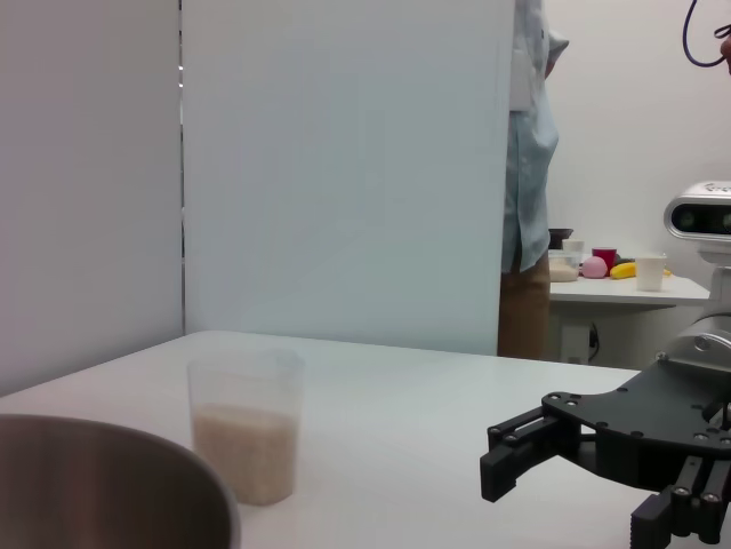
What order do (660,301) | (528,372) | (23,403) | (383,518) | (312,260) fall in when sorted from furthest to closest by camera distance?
(660,301), (312,260), (528,372), (23,403), (383,518)

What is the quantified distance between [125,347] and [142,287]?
6.9cm

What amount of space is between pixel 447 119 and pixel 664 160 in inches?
66.11

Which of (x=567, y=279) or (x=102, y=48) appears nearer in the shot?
(x=102, y=48)

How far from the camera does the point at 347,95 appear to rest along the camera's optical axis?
2.502 feet

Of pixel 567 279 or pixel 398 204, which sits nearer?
pixel 398 204

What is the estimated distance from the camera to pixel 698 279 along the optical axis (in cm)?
216.7

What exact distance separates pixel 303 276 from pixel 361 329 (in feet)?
0.30

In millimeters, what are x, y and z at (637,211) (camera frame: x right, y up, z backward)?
(881, 209, -2208)

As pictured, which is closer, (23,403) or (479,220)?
(23,403)

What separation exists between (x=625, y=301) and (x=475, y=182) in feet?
3.83

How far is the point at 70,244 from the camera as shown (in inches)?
26.53

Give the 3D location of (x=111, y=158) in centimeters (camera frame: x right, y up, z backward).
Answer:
(-25.3, 12.3, -72.1)

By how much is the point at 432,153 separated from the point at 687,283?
1498 mm

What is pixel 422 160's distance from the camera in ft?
2.44

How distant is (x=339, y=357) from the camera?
73.9cm

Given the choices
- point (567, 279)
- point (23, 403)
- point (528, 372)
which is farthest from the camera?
point (567, 279)

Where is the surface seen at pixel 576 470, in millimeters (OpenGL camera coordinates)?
(142, -126, -456)

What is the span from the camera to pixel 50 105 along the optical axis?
637 mm

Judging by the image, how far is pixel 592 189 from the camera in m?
2.24

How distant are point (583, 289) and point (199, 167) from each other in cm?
130.2

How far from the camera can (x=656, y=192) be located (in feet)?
7.17

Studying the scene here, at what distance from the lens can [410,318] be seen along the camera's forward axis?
774 millimetres
